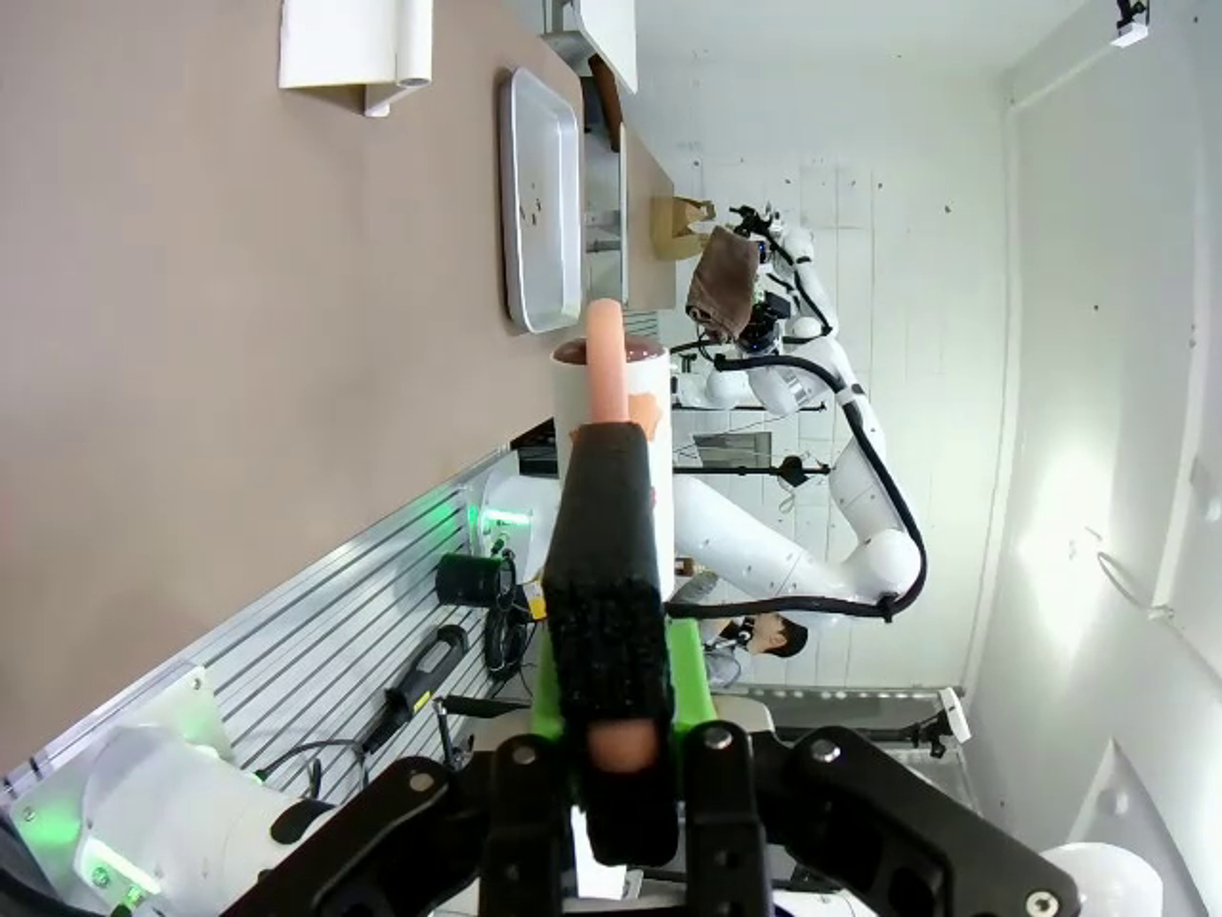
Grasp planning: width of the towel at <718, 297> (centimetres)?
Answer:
9.3 cm.
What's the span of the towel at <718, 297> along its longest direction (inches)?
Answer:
6.0 in.
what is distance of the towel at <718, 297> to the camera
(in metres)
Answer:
0.970 m.
